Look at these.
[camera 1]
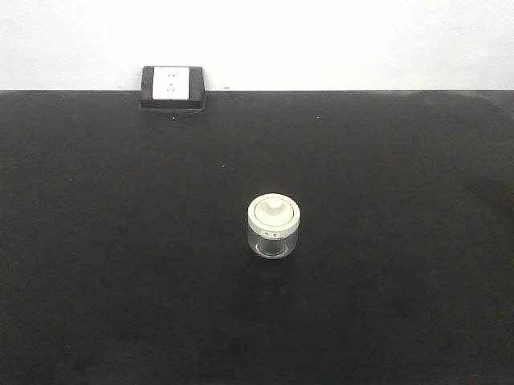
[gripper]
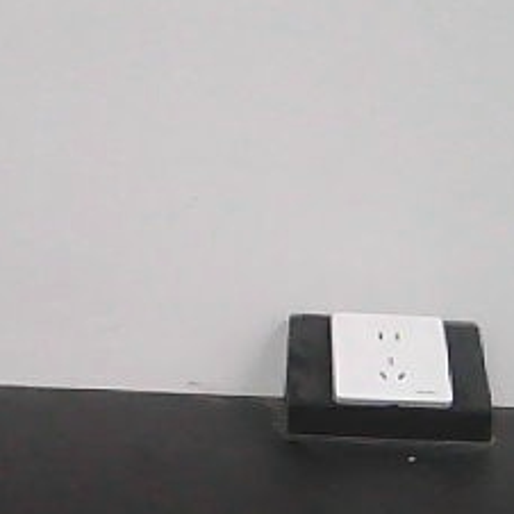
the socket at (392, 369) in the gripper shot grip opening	8 cm
